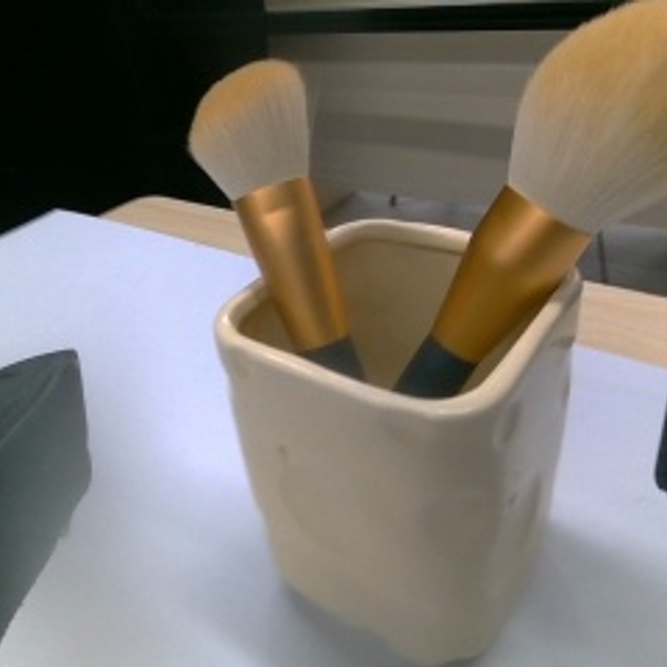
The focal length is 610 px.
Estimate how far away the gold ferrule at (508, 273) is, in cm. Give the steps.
Real size ≈ 4.4 cm
Opposite edges: (457, 355), (547, 211)
Apparent size = √((547 - 457)² + (355 - 211)²) = 170 px
Depth = focal length · real size / apparent size = 610 · 4.4 / 170 = 15.8 cm
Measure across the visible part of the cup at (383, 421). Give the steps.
Real size ≈ 12.8 cm
Opposite edges: (354, 625), (412, 223)
Apparent size = √((412 - 354)² + (625 - 223)²) = 406 px
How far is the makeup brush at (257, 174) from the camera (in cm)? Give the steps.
Real size ≈ 7.5 cm
Opposite edges: (237, 71), (292, 344)
Apparent size = √((292 - 237)² + (344 - 71)²) = 278 px
Depth = focal length · real size / apparent size = 610 · 7.5 / 278 = 16.5 cm
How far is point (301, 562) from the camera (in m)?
0.19
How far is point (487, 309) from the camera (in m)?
0.16
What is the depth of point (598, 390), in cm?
27.9
